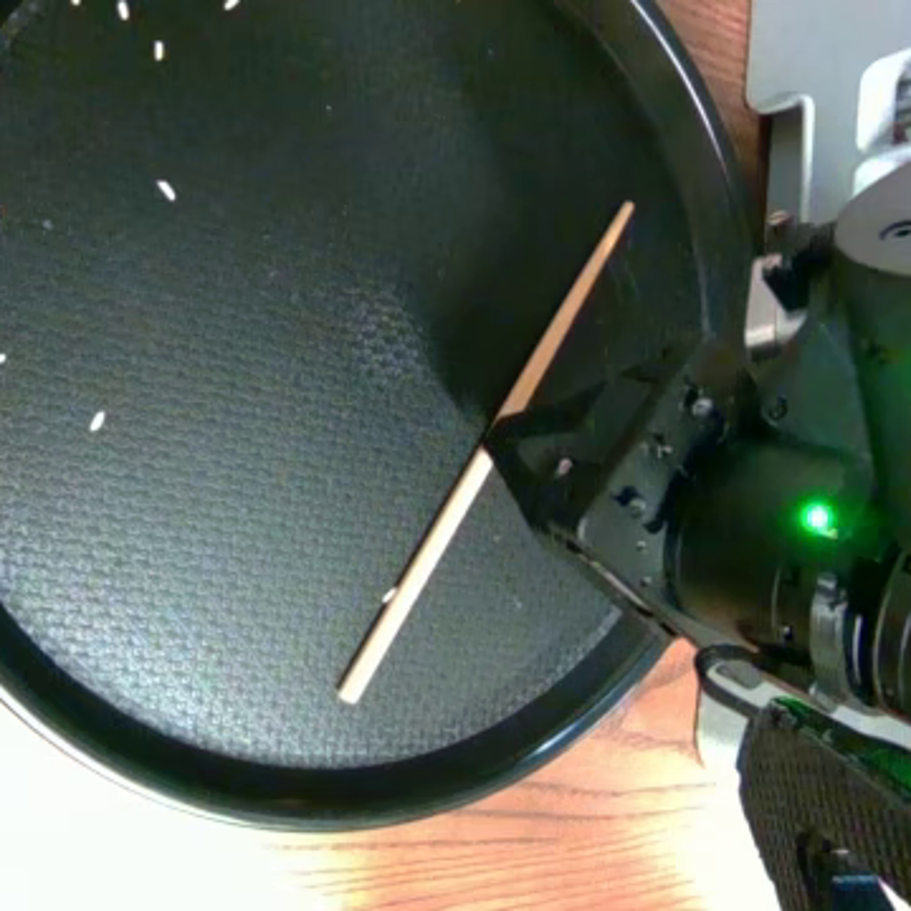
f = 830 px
Is the round tray near [226, 223] right of the gripper or left of it?
left
In the end effector's frame, what's the up/down move from the current aim to the round tray near [226, 223]?
up 1.9 centimetres
Test item: indicate whether the wooden chopstick near [444, 527] is located left or right of the gripper.
right
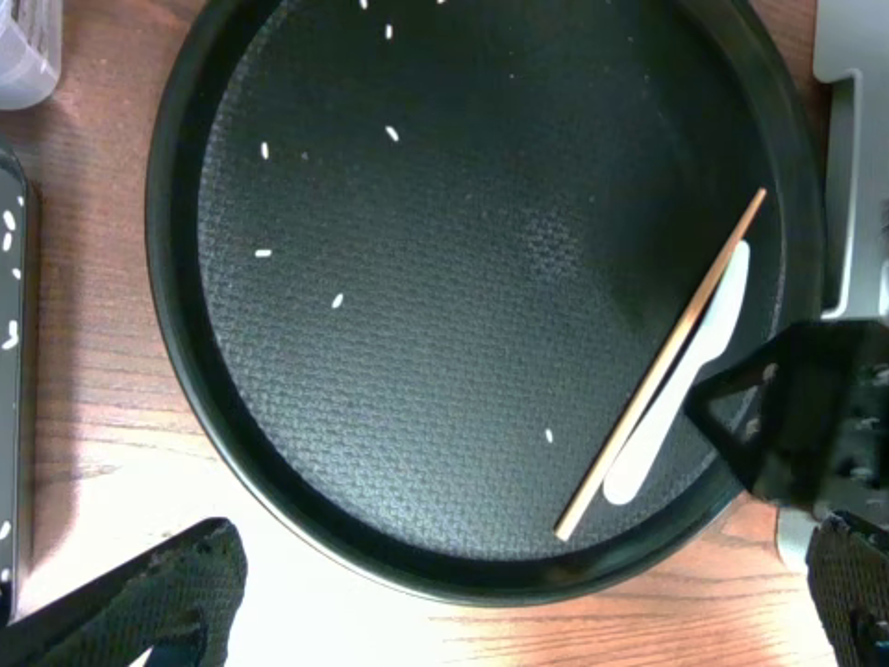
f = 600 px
Is the chopstick near [699, 302] right of the gripper or left of it?
right
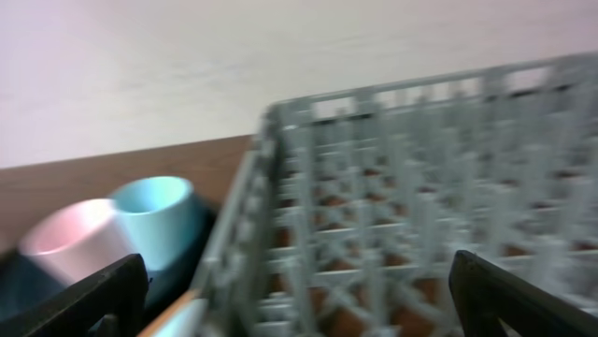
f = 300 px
Is the large grey plastic dishwasher rack near [402, 172] right of the gripper or left of it?
right
